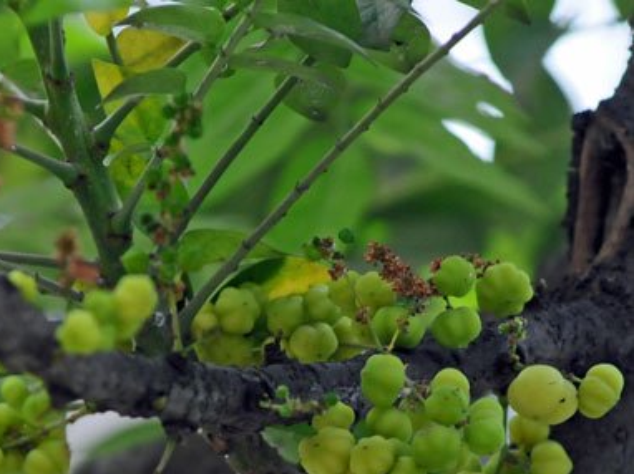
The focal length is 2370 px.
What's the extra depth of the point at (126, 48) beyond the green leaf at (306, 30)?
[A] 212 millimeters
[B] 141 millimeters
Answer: B
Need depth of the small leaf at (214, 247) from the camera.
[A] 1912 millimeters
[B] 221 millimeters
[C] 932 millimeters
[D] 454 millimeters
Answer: C
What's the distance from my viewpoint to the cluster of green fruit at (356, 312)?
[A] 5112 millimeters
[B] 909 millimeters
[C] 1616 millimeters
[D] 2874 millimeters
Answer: B
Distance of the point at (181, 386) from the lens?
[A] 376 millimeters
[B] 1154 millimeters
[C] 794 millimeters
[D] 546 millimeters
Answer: C
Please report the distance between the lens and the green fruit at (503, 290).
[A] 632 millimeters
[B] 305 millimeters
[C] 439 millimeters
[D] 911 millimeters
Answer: D
